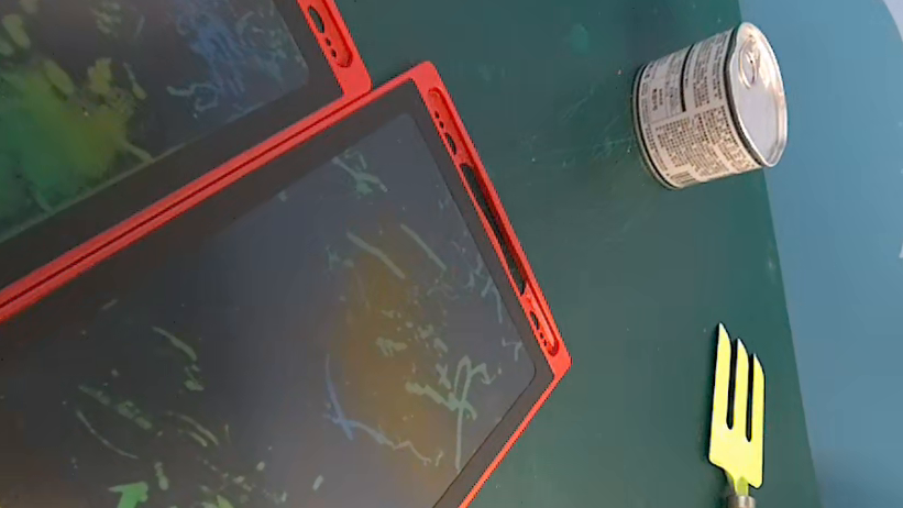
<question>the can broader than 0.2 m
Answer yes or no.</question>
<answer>No</answer>
